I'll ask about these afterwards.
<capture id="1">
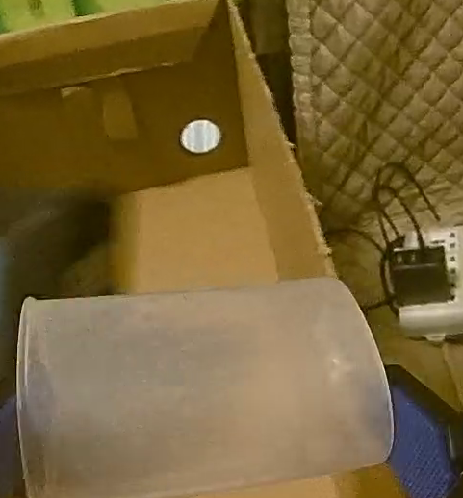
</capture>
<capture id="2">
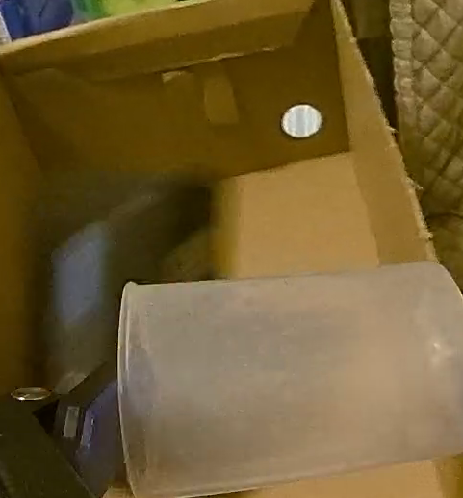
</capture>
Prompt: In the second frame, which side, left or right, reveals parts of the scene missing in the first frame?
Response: Left.

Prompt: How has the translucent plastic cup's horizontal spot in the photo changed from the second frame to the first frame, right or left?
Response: Left.

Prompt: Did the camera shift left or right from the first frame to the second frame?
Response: Left.

